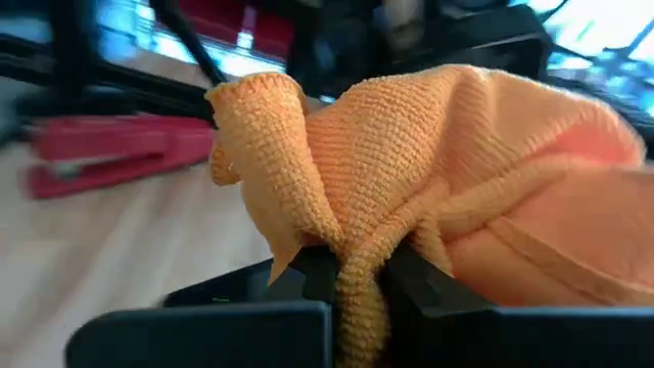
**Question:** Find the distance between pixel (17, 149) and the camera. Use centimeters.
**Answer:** 30.8

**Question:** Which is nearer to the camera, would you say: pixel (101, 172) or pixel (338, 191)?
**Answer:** pixel (338, 191)

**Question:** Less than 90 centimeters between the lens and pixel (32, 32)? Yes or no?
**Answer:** Yes.

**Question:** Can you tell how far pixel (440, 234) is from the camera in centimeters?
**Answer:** 9.0

